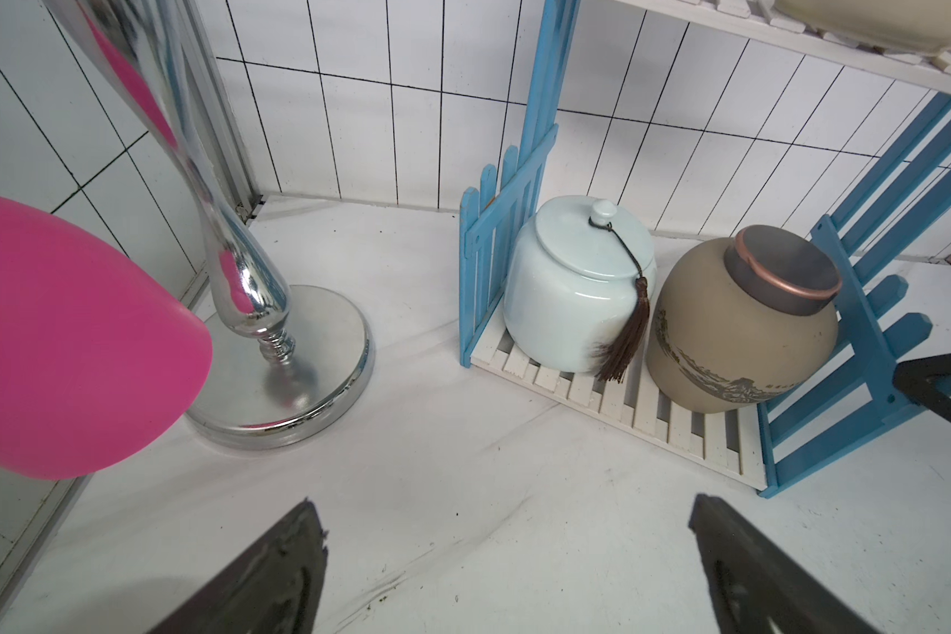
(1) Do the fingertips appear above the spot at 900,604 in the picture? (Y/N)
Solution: Y.
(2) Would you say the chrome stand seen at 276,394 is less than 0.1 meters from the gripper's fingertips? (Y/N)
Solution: N
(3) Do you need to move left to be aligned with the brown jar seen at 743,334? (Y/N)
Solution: N
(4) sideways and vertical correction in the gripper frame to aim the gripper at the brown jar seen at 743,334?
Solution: The sideways and vertical offset from the gripper's axis to the brown jar seen at 743,334 is 16.8 centimeters right and 4.8 centimeters down.
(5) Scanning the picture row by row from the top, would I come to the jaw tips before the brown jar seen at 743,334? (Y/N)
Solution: N.
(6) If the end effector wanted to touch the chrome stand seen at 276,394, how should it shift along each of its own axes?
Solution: Go 17.3 centimeters left, 10.3 centimeters down and 16.7 centimeters forward.
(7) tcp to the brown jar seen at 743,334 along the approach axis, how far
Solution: 16.0 centimeters or so.
